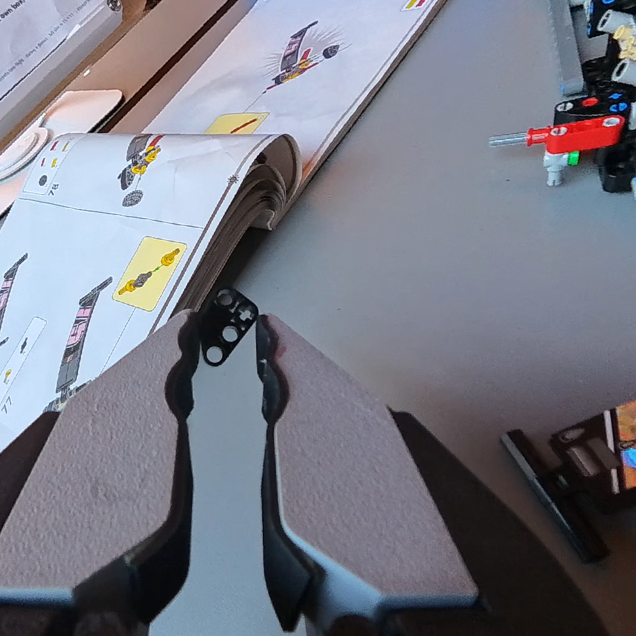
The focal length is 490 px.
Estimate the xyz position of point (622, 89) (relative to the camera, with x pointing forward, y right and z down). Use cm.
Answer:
(23.0, 11.5, -8.8)

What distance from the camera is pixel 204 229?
23.6cm

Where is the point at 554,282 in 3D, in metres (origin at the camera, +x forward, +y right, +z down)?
(0.206, 0.085, -0.011)

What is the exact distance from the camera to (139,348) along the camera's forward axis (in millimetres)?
107

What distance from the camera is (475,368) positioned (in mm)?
190

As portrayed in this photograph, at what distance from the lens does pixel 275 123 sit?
33.9 centimetres

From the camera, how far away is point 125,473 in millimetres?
74

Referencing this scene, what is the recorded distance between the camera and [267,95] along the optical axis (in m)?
0.371

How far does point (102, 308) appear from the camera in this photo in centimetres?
23.9

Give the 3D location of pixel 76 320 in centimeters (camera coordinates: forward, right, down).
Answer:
(24.3, -13.2, 0.2)

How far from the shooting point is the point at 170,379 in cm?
9.8

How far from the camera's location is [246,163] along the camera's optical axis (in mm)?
248
